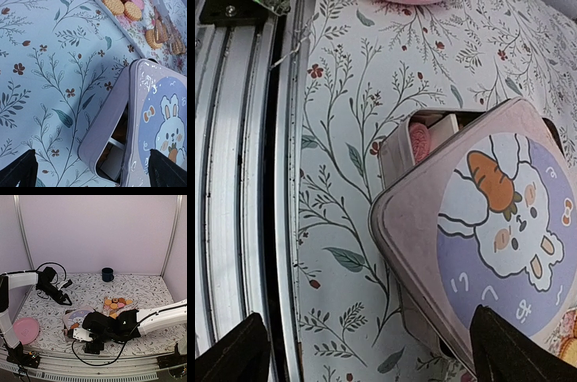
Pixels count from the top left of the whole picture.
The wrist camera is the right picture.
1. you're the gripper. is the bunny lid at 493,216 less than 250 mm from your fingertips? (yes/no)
yes
